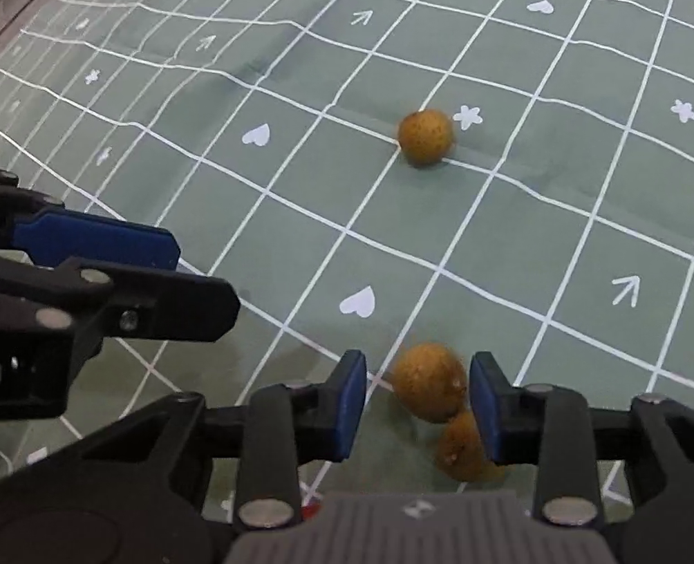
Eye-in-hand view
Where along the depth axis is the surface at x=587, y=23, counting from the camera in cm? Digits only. 23.6
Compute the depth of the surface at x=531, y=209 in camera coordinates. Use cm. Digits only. 20.4
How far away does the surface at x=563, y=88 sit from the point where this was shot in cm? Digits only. 22.3
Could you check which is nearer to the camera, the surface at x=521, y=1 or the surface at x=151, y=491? surface at x=151, y=491
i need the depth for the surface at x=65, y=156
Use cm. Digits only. 30.8
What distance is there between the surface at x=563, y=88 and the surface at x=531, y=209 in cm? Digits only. 7.2
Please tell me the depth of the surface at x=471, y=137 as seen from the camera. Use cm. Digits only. 22.5
